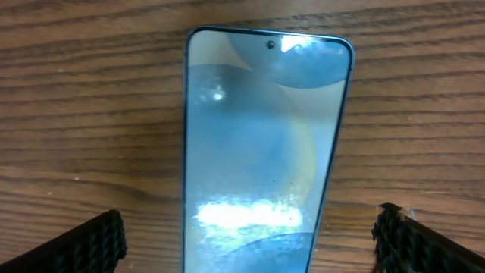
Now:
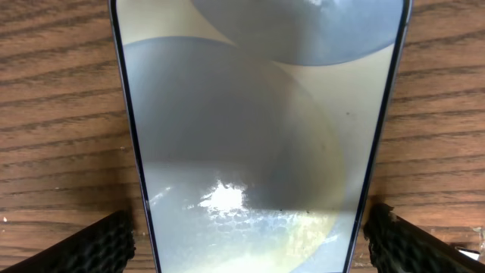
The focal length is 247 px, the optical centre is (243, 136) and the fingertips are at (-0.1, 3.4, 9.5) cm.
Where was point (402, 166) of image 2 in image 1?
[354, 159]
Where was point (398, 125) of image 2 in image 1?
[351, 130]
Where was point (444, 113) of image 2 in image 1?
[380, 124]
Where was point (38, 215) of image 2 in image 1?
[101, 177]
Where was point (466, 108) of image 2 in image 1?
[393, 122]
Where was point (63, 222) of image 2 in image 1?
[117, 184]
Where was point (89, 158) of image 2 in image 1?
[133, 138]
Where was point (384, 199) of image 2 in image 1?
[344, 181]
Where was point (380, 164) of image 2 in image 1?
[340, 156]
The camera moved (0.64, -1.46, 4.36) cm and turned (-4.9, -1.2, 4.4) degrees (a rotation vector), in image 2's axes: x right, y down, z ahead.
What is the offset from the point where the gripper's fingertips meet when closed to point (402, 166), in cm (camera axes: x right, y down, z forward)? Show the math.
In image 1: (354, 159)
Lens distortion: small
Corrected for the turn = (354, 159) rotated by (4.9, 1.2, -4.4) degrees = (361, 129)
Disparity in x = 361 - 402 = -41 px
Pixels from centre = 361 - 243 = 118 px
Depth = (focal length × move right - pixels from centre × move ahead) / disparity = (247 × 0.64 - 118 × 4.36) / (-41) = (158.08 - 514.48) / (-41) = -356.4 / (-41) = 8.7 cm
Right of the camera = (x - centre x) × depth / focal length = (402 - 243) × 8.7 / 247 = 5.6 cm
Down from the camera = (y - centre y) × depth / focal length = (166 - 136) × 8.7 / 247 = 1.1 cm
Offset = (right, down, depth) - fingertips = (5.6, 1.1, 8.7) - (-0.1, 3.4, 9.5) = (5.7, -2.3, -0.8) cm
Between the fingers? no
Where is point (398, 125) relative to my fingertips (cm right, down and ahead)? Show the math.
In image 1: (351, 130)
Lens distortion: small
Corrected for the turn = (351, 130) rotated by (4.9, 1.2, -4.4) degrees = (356, 100)
Disparity in x = 356 - 398 = -42 px
Pixels from centre = 356 - 243 = 113 px
Depth = (focal length × move right - pixels from centre × move ahead) / disparity = (247 × 0.64 - 113 × 4.36) / (-42) = (158.08 - 492.68) / (-42) = -334.6 / (-42) = 8.0 cm
Right of the camera = (x - centre x) × depth / focal length = (398 - 243) × 8.0 / 247 = 5.0 cm
Down from the camera = (y - centre y) × depth / focal length = (125 - 136) × 8.0 / 247 = -0.4 cm
Offset = (right, down, depth) - fingertips = (5.0, -0.4, 8.0) - (-0.1, 3.4, 9.5) = (5.1, -3.8, -1.5) cm
Between the fingers? no
